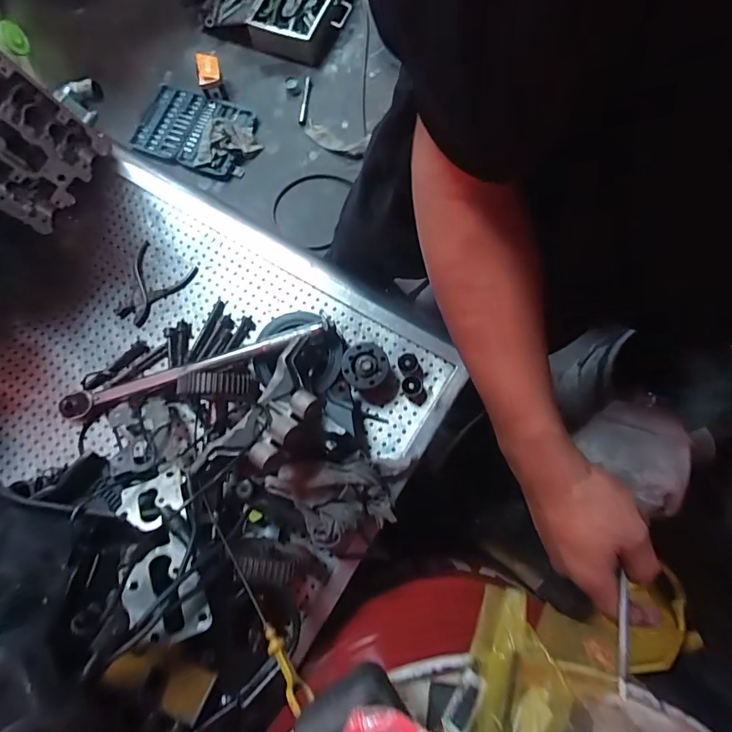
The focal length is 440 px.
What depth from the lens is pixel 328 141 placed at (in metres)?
1.54

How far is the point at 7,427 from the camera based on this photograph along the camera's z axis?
723mm

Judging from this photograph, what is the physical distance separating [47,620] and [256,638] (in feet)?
0.77

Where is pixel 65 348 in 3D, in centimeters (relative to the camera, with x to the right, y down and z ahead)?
(-51.3, -3.0, 75.4)

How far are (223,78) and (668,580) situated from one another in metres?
2.13

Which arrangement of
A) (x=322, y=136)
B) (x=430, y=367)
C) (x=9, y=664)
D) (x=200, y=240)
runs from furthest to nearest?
1. (x=322, y=136)
2. (x=200, y=240)
3. (x=430, y=367)
4. (x=9, y=664)

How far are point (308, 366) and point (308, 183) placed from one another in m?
1.06

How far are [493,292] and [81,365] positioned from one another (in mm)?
721

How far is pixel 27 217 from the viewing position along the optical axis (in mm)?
752

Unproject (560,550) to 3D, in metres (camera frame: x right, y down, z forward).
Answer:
(0.142, 0.134, 0.323)

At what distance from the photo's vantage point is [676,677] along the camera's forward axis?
1025mm

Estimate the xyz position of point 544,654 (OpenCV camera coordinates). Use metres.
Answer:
(0.157, 0.255, 0.389)

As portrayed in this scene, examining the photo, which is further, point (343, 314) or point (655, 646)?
point (655, 646)

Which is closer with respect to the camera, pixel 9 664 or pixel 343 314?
pixel 9 664

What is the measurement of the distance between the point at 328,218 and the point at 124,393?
99.5cm

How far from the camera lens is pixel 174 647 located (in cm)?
48.7

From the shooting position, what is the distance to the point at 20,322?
766 millimetres

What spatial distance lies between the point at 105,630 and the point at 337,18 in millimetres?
1939

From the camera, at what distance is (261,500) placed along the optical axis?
609 mm

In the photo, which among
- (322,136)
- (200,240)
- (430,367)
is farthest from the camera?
(322,136)

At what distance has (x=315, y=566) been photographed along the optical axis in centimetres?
65.7

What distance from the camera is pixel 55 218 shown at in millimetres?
795

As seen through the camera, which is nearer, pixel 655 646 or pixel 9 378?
pixel 9 378
